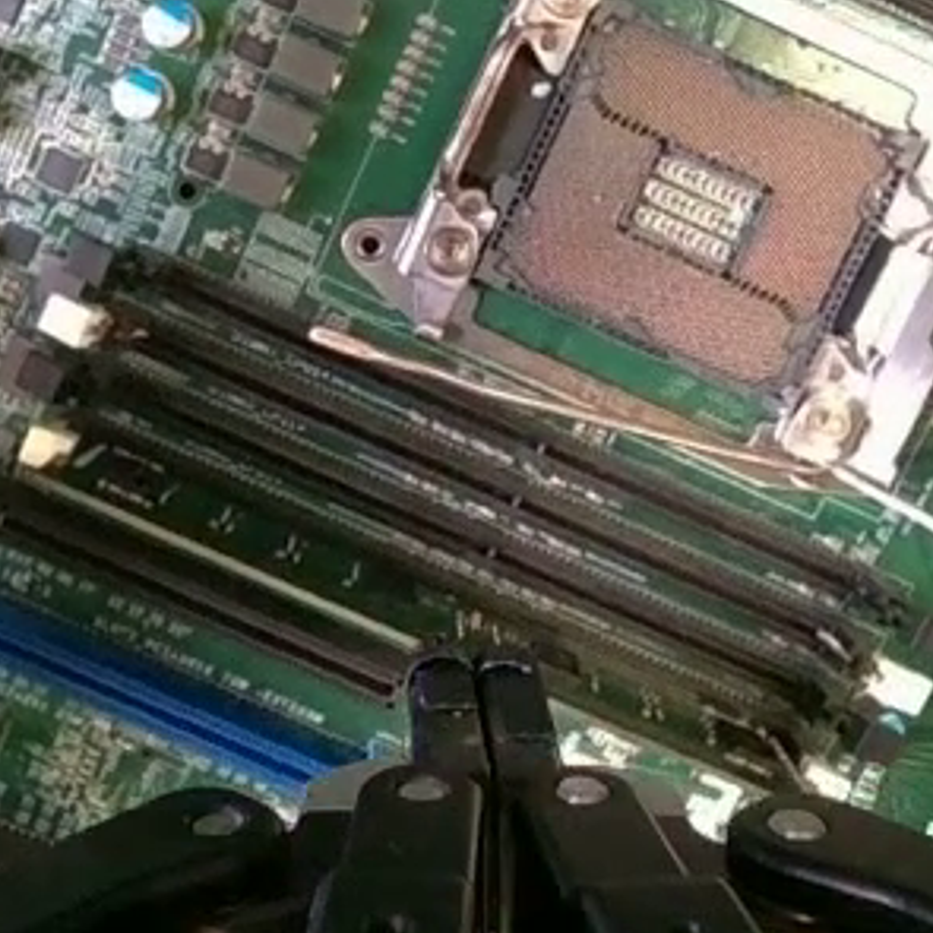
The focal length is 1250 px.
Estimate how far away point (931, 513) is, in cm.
21.6
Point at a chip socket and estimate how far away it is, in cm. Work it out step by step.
Pixel: (694, 207)
Endpoints: (538, 136), (856, 278)
Size in the image = sqrt((856 - 538)^2 + (278 - 136)^2) = 348 px
True size ≈ 5.9 cm
Depth = focal length * true size / size in the image = 1250 * 5.9 / 348 = 21.2 cm
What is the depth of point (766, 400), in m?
0.209
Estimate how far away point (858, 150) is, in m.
0.207
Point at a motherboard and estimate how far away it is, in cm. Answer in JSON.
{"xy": [324, 257], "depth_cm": 21.3}
